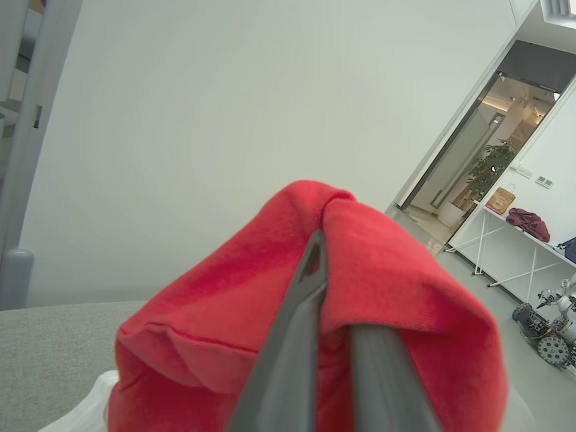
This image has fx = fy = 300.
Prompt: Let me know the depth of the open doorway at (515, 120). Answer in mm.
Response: Somewhere near 3504 mm.

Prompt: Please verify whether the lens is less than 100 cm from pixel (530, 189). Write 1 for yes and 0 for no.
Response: 0

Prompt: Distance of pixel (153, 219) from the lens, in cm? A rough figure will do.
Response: 65 cm or so.

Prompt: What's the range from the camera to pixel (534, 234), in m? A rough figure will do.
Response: I'd say 2.76 m.

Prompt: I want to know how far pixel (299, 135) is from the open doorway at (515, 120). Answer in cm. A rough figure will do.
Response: Roughly 423 cm in a straight line.

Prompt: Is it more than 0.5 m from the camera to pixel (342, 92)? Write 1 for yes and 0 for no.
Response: 1

